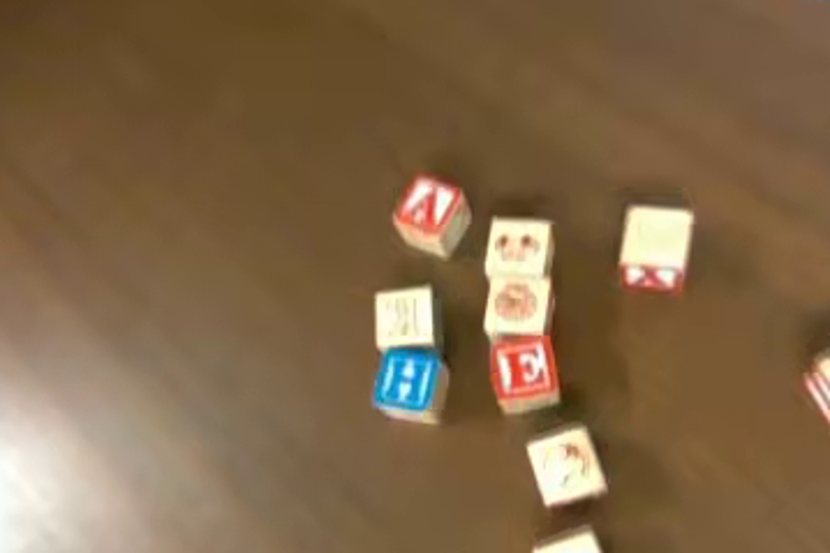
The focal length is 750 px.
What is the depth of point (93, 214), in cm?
51.1
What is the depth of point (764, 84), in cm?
41.4
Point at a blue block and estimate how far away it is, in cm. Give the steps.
Position in the image: (410, 373)
Endpoints: (378, 380), (440, 380)
Size in pixels = 440 − 378 = 62 px
True size ≈ 3.3 cm
Distance = focal length × true size ÷ size in pixels = 750 × 3.3 ÷ 62 = 39.9 cm
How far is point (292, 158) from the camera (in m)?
0.482
